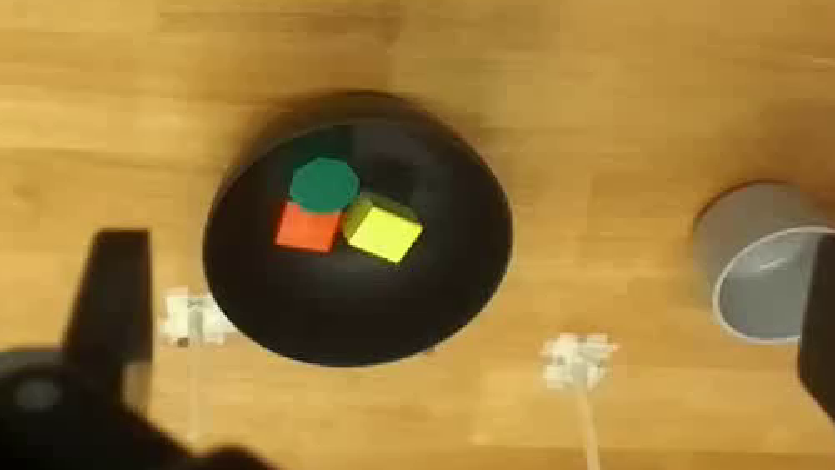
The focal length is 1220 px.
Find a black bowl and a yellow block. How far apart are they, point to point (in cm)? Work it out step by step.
Black bowl: at (347, 310), depth: about 74.4 cm
Yellow block: at (384, 227), depth: about 70.9 cm
Offset in the image plane: about 5.7 cm
Depth offset = 74.4 - 70.9 = 3.5 cm
Total distance = sqrt(offset in the image plane^2 + depth offset^2) = sqrt(5.7^2 + 3.5^2) = 6.7 cm
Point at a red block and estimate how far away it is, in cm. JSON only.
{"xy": [302, 227], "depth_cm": 72.5}
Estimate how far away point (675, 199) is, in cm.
73.4
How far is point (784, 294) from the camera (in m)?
0.744
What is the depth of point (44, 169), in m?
0.713
